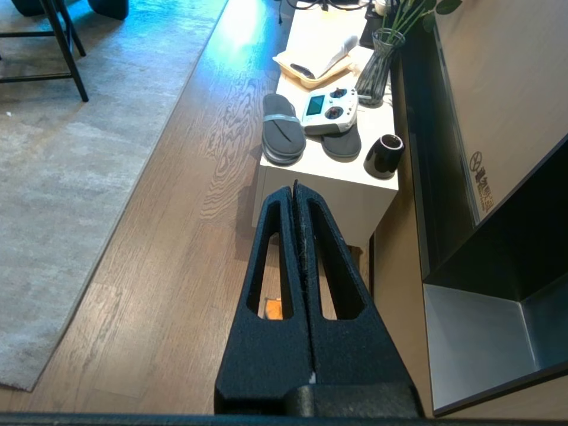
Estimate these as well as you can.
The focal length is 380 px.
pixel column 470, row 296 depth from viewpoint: 930 millimetres.
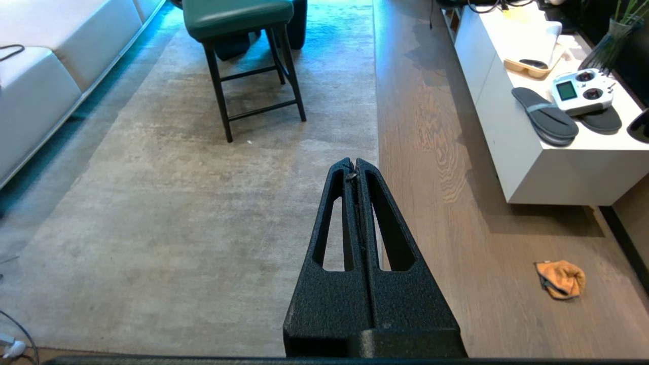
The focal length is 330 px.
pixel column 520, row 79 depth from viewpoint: 1243 millimetres.
